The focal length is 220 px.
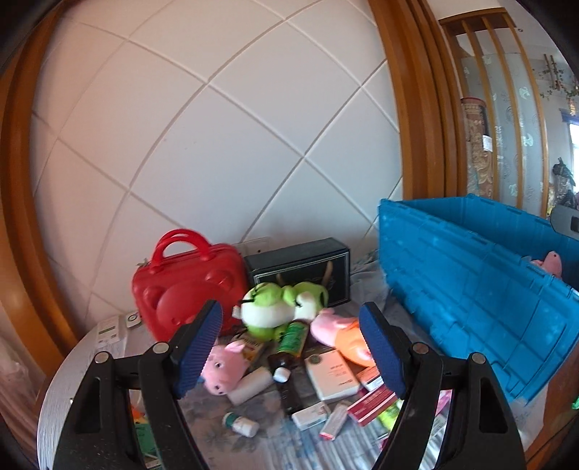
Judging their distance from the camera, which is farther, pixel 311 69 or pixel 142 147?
pixel 311 69

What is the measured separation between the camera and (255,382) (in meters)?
0.38

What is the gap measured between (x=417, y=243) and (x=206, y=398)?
1.820ft

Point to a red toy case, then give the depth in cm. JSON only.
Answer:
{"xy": [185, 282], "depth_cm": 45.4}

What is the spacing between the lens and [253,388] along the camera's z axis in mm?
370

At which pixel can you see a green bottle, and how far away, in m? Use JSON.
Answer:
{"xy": [291, 338], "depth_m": 0.435}

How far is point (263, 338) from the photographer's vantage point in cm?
47.4

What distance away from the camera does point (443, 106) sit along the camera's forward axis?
68.4cm

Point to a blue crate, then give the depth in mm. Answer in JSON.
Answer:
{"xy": [470, 286], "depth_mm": 257}

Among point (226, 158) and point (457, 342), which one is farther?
point (226, 158)

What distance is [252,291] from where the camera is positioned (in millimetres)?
469

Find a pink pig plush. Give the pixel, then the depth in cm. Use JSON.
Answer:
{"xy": [223, 365], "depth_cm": 35.8}

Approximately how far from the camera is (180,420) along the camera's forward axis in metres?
0.04

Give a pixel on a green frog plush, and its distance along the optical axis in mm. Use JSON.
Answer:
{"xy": [279, 306], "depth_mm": 467}

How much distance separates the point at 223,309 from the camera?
49.6 cm

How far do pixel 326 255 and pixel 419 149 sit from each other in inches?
25.19

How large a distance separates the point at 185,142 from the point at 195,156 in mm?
59

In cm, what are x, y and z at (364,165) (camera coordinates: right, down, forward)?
(30.7, -31.6, 81.0)

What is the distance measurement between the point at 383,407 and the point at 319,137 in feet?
2.61

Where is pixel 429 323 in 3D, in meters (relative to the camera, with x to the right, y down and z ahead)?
(0.301, 0.168, 0.380)

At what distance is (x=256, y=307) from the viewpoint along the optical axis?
0.46 meters

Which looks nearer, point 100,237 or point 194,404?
point 194,404

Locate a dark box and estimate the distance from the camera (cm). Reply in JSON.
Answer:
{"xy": [300, 268], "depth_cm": 55.6}
